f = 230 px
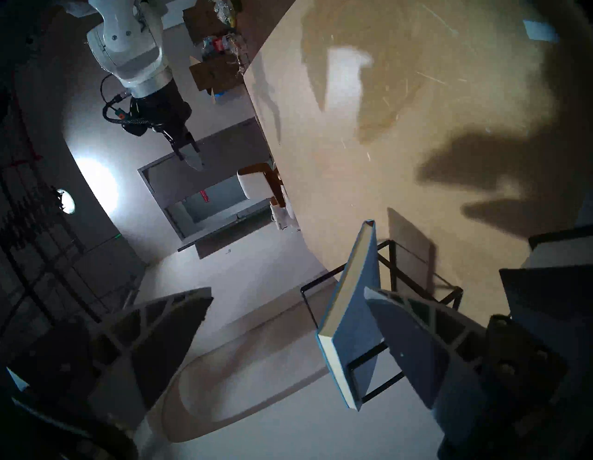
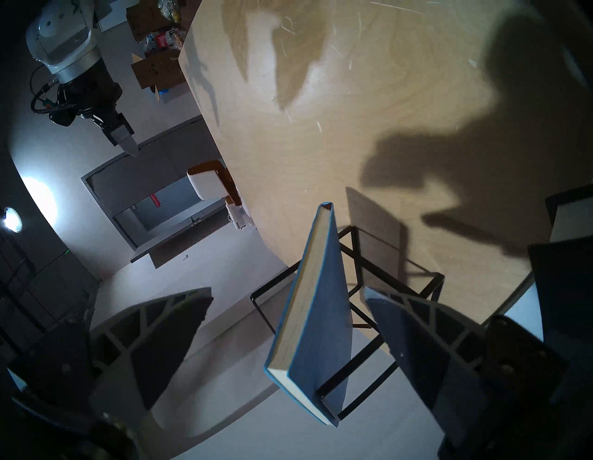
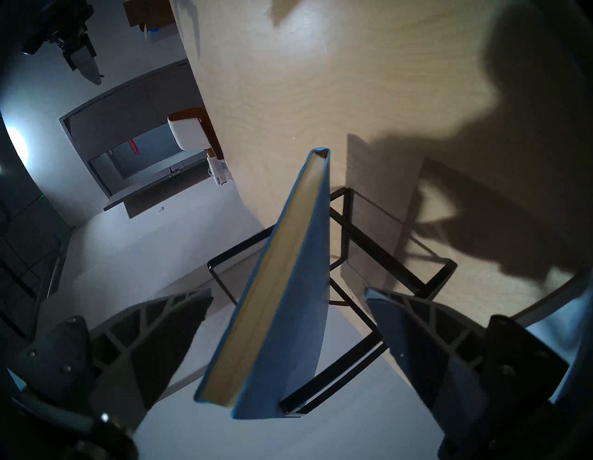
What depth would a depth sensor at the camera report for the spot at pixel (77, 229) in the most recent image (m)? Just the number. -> 3.13
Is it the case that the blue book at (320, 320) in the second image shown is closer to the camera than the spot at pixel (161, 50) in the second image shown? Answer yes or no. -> yes
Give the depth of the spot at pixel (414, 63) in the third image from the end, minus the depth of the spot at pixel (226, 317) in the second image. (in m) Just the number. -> -1.61
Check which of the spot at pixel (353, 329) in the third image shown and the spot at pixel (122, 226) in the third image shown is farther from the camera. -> spot at pixel (122, 226) in the third image shown
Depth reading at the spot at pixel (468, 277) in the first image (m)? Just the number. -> 0.20
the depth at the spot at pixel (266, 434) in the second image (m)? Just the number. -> 0.95
